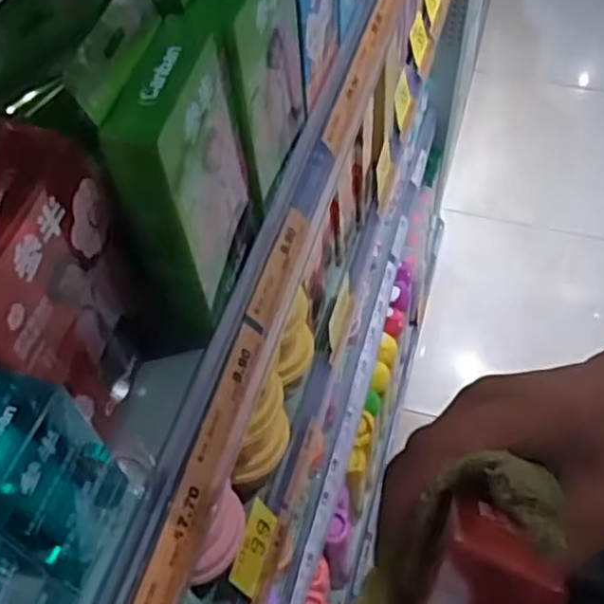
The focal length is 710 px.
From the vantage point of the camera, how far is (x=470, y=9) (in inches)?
51.46

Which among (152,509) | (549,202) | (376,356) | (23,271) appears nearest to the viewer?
(23,271)

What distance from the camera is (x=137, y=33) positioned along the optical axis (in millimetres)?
315

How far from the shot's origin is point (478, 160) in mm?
2024

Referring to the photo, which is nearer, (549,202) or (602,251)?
(602,251)

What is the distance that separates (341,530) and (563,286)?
1080mm

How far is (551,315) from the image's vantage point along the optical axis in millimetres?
1804

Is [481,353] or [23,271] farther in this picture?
[481,353]

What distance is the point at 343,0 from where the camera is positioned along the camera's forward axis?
0.515m

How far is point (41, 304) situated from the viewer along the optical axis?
29.6 centimetres

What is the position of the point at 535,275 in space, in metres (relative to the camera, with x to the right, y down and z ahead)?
(0.612, -0.069, 1.828)

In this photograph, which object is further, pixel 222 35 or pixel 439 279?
pixel 439 279

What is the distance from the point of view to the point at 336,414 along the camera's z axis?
1.031m

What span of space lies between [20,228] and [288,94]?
0.212 meters

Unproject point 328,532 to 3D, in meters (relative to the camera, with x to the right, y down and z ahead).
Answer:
(0.038, 0.317, 0.996)

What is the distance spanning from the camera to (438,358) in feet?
5.738

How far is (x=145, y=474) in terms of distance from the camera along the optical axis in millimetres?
368

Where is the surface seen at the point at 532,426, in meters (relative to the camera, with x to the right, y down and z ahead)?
(0.086, 0.046, 0.261)

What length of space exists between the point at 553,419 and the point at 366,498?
1.057 m

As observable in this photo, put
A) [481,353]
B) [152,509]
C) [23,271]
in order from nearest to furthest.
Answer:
[23,271] → [152,509] → [481,353]

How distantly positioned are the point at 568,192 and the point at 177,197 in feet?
6.495

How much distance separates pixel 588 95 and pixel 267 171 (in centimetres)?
197.9

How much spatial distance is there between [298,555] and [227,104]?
2.326ft
